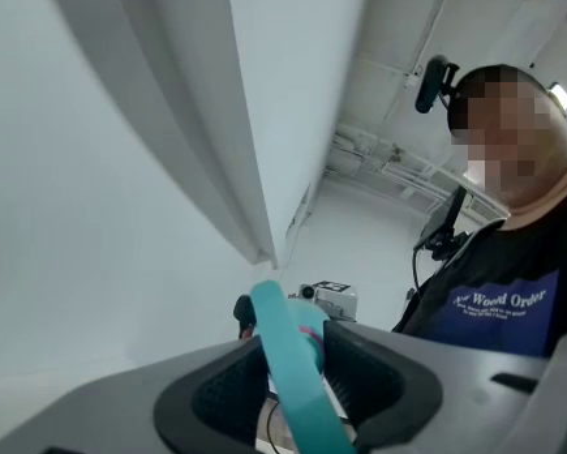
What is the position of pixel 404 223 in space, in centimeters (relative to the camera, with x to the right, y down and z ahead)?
(178.7, -4.9, 262.2)

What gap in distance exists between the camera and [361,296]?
2.266 m

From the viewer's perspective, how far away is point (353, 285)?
2.317 meters

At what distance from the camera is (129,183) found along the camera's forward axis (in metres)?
0.342

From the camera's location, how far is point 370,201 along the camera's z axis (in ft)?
8.968

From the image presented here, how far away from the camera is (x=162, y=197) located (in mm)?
448

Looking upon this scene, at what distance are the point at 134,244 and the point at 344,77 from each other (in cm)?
161.1

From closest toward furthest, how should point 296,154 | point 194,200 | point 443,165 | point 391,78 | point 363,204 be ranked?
1. point 194,200
2. point 296,154
3. point 391,78
4. point 443,165
5. point 363,204

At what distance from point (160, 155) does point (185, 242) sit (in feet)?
1.026

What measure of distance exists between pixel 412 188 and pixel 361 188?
0.731 m

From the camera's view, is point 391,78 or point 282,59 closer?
point 282,59

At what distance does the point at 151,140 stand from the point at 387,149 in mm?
2282

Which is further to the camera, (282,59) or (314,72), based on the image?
(314,72)

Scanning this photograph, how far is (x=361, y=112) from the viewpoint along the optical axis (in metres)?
1.777

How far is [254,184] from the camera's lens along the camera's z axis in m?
0.635

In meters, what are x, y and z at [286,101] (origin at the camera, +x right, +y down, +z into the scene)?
(0.005, -0.358, 0.505)

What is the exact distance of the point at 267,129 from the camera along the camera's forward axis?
1.579 feet

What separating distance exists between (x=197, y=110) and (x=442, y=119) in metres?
2.313

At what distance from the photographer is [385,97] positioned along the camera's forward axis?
4.947 ft

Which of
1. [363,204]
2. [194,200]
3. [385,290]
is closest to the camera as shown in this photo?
[194,200]

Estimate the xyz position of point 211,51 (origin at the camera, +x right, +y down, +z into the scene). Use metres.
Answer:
(-0.123, -0.294, 0.256)

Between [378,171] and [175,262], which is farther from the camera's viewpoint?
[378,171]

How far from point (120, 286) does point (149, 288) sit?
0.386 ft
